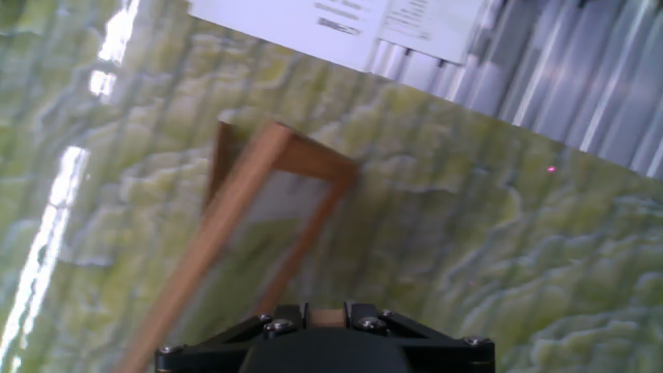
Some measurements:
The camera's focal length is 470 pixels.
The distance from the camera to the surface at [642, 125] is 52.4 centimeters.
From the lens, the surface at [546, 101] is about 52.6 centimeters away.
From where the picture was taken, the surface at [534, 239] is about 53.3 centimeters away.
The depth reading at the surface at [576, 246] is 53.1 centimeters.
